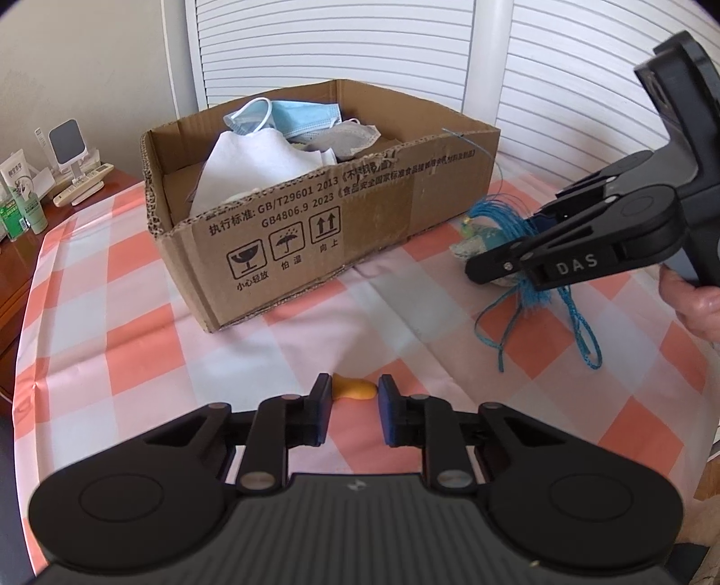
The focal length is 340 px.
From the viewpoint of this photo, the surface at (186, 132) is 29.8 centimeters away.
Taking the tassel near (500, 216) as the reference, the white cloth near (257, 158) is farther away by 5.0 centimeters.
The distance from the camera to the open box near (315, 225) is 18.2 centimeters.
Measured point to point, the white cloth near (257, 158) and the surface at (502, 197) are 22.8 centimeters apart.
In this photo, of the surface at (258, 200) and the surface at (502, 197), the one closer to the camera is the surface at (258, 200).
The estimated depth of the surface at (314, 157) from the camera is 25.5 centimeters.
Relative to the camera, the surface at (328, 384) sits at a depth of 13.2 centimeters.
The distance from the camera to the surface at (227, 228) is 14.9 centimeters.
